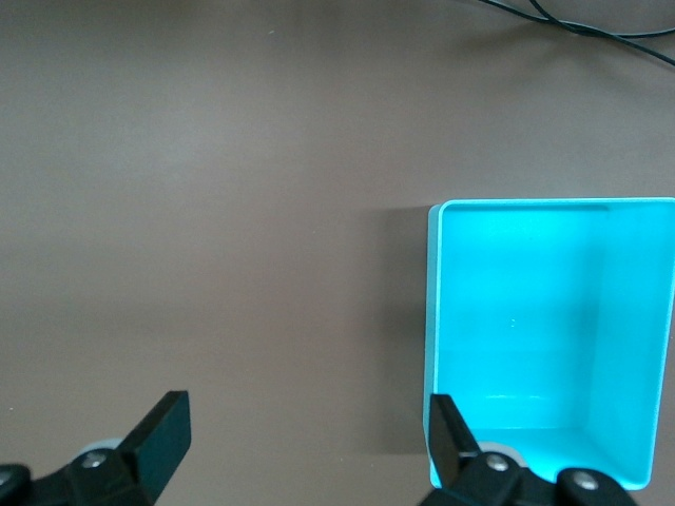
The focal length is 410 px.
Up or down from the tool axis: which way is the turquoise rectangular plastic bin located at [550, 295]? down
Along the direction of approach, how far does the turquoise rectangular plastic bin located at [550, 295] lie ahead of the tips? approx. 345 millimeters
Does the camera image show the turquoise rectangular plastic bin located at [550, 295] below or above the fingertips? above
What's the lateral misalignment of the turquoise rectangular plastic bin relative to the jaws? right by 279 millimeters
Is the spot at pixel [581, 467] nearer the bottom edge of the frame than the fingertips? yes
